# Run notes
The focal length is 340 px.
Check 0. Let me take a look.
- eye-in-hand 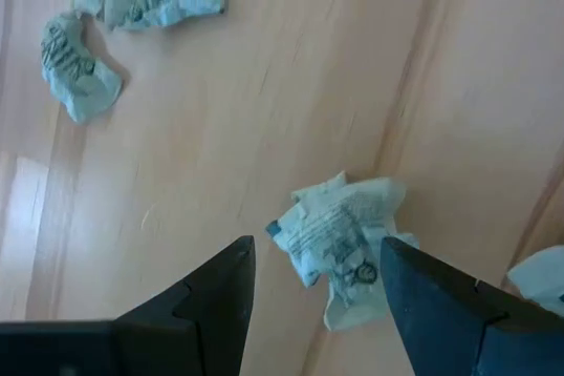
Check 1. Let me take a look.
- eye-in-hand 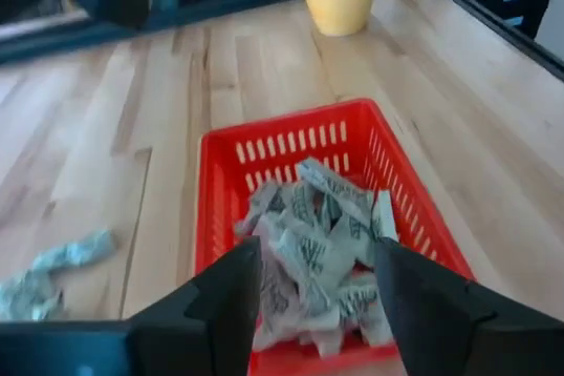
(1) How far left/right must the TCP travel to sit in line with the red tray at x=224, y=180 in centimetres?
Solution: Left: 5.2 cm
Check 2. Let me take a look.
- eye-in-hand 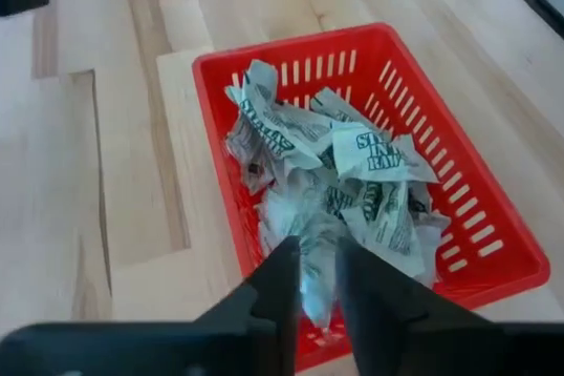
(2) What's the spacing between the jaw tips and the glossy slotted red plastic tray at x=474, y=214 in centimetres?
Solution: ~9.0 cm
